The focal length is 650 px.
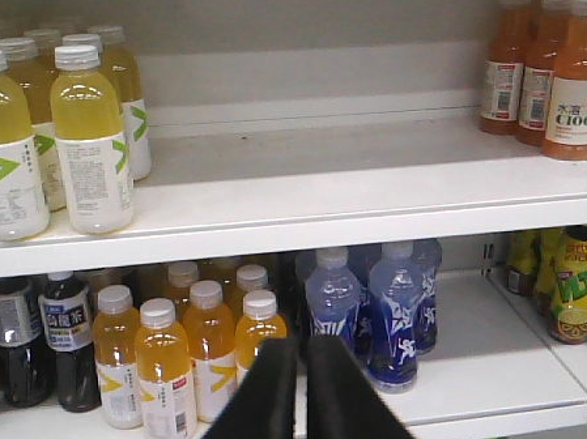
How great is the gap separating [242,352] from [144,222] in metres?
0.199

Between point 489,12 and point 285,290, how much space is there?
511 mm

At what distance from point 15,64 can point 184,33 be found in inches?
12.34

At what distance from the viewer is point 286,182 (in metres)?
0.803

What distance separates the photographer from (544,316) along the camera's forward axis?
39.67 inches

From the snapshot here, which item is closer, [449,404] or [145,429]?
[145,429]

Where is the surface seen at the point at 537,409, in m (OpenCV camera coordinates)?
(0.321, 0.250, 0.855)

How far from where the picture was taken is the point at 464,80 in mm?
1008

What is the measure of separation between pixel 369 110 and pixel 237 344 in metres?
0.431

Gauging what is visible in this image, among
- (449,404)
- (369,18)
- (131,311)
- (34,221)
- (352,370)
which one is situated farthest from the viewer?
(369,18)

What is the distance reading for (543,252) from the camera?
0.993 meters

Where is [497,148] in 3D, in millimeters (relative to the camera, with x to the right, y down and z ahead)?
(277, -97, 885)

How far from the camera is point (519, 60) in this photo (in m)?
0.889

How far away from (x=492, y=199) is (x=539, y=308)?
36.8cm

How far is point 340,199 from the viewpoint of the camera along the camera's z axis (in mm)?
749

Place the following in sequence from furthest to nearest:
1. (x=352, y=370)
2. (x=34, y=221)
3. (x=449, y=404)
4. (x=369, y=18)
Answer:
1. (x=369, y=18)
2. (x=449, y=404)
3. (x=34, y=221)
4. (x=352, y=370)

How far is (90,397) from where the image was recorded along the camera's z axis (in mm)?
854

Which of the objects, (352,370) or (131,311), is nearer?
(352,370)

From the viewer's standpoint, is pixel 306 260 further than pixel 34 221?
Yes

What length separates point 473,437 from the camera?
837 millimetres

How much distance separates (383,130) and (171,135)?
317 millimetres

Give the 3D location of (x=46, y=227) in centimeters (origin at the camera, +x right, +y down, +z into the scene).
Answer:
(-25.5, 0.9, 67.3)

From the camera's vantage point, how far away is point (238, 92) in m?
0.962
